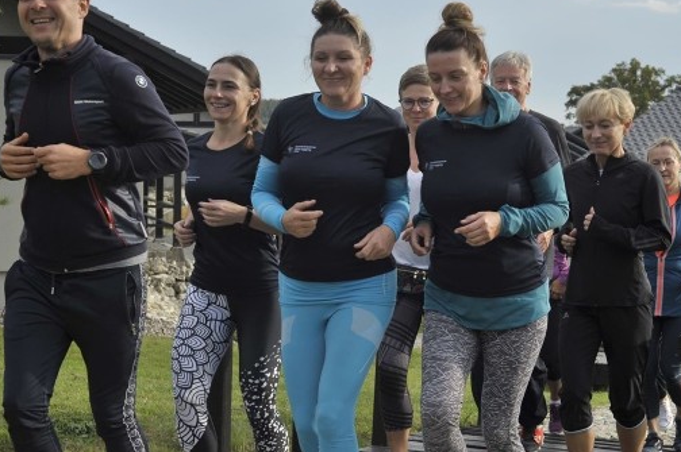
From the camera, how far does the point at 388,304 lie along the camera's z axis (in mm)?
5335

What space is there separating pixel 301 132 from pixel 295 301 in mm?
659

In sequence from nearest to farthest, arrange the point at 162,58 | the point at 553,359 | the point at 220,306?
the point at 220,306
the point at 553,359
the point at 162,58

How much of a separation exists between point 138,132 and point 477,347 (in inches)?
62.8

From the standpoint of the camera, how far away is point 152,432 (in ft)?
30.1

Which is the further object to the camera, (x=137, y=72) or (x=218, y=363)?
(x=218, y=363)

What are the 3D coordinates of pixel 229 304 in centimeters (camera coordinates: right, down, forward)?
(-48, 34, 598)

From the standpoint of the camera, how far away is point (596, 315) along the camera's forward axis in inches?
253

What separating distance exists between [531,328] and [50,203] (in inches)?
75.1

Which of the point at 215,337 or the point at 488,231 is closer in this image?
the point at 488,231

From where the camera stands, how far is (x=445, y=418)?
535 cm

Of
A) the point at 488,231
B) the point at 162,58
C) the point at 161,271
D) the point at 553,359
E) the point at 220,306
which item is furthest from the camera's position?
the point at 161,271

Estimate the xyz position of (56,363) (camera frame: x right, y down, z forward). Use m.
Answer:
(-1.05, 0.51, 5.09)

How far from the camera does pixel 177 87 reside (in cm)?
2193

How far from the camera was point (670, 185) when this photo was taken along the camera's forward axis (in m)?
8.28

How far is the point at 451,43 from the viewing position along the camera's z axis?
5.30m

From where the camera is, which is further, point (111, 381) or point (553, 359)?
point (553, 359)

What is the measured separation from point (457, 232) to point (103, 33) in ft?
47.6

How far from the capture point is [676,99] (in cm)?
4063

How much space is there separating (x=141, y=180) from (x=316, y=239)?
2.36ft

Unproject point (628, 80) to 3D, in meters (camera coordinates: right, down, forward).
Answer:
(11.73, -5.94, 55.64)

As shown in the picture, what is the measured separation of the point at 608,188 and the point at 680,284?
184 centimetres

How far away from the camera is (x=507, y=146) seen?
5314mm
